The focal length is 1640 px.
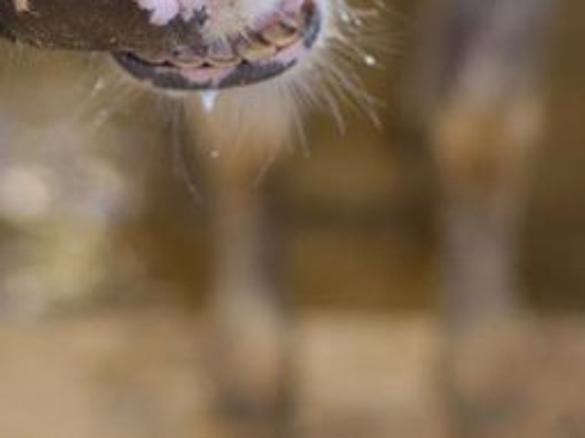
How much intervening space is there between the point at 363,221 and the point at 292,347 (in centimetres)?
63

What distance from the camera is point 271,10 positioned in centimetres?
132

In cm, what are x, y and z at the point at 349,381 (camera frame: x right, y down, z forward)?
(9, 25, 259)

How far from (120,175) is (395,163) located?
54 cm

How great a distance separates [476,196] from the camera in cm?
250

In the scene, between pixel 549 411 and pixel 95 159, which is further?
pixel 95 159

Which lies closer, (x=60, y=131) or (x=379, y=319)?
(x=379, y=319)

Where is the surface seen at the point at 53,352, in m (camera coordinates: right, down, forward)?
(-0.38, 0.21, 2.63)

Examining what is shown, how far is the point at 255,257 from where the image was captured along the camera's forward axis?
8.14 feet

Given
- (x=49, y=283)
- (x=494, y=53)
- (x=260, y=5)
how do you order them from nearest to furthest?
(x=260, y=5)
(x=494, y=53)
(x=49, y=283)

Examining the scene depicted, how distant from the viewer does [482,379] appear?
8.00ft

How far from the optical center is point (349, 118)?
10.7ft

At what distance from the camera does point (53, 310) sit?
2869mm

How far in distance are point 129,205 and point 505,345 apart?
0.95 meters

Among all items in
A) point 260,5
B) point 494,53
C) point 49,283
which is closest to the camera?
point 260,5

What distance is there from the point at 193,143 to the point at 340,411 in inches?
18.8

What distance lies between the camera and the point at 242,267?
2477mm

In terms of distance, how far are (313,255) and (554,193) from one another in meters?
0.52

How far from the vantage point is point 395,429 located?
251 centimetres

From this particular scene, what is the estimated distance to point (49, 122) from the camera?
3.32m

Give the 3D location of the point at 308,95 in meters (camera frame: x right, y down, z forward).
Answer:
(0.02, -0.13, 1.66)

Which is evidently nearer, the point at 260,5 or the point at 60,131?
the point at 260,5

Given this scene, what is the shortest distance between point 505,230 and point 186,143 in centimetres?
59
